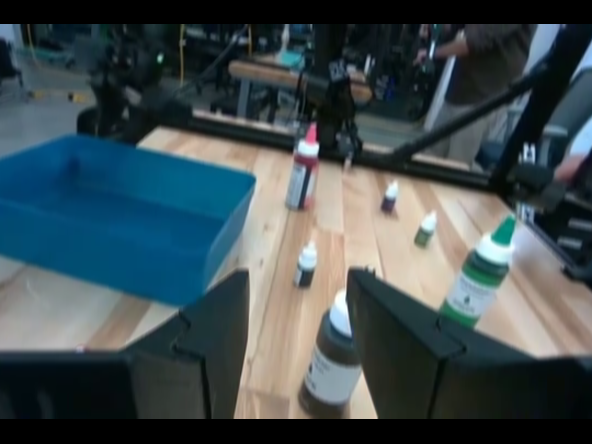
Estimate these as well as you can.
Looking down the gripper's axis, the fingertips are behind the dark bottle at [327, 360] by 82mm.
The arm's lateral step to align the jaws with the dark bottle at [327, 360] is 26mm to the right.
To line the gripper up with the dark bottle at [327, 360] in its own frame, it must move 99mm down.
